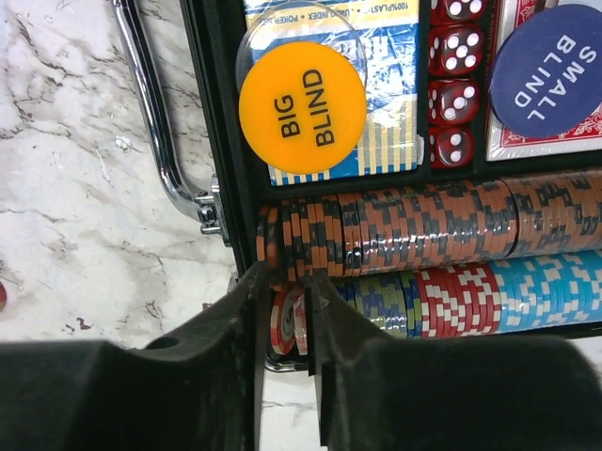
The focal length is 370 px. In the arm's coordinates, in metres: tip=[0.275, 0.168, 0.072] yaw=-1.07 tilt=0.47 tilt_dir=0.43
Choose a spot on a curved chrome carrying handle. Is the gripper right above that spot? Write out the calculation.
Curved chrome carrying handle: pixel (201, 206)
Going straight down, the gripper lands at: (289, 264)
Error right in the picture ≈ -0.039 m
Error up in the picture ≈ 0.021 m
Picture right, in the arm's axes = (cos(yaw), sin(yaw)) = (cos(-1.07), sin(-1.07)) = (0.480, -0.877)
Picture up, in the arm's axes = (-sin(yaw), cos(yaw)) = (0.877, 0.480)
Move = error right × picture right + error up × picture up = -0.039 × (0.480, -0.877) + 0.021 × (0.877, 0.480) = (0.000, 0.044) m
Goal = tip + move = (0.275, 0.168) + (0.000, 0.044) = (0.275, 0.212) m
Length of the move = √(0.000² + 0.044²) = 0.044 m
Lined up (within 0.02 m)? 0.044 ≥ 0.02, so no
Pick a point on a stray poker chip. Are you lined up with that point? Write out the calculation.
Stray poker chip: pixel (546, 86)
Going straight down, the gripper lands at: (289, 264)
Error right in the picture ≈ 0.102 m
Error up in the picture ≈ 0.070 m
Picture right, in the arm's axes = (cos(yaw), sin(yaw)) = (cos(-1.07), sin(-1.07)) = (0.480, -0.877)
Picture up, in the arm's axes = (-sin(yaw), cos(yaw)) = (0.877, 0.480)
Move = error right × picture right + error up × picture up = 0.102 × (0.480, -0.877) + 0.070 × (0.877, 0.480) = (0.110, -0.056) m
Goal = tip + move = (0.275, 0.168) + (0.110, -0.056) = (0.385, 0.112) m
Length of the move = √(0.110² + (-0.056)²) = 0.123 m
Lined up (within 0.02 m)? 0.123 ≥ 0.02, so no
